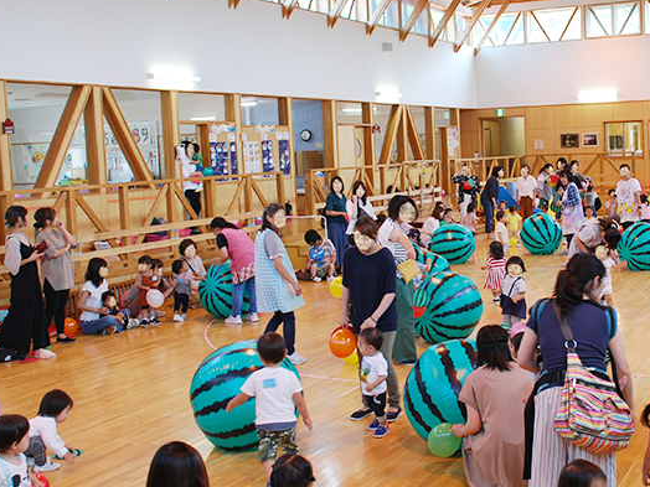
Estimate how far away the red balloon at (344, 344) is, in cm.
697.7
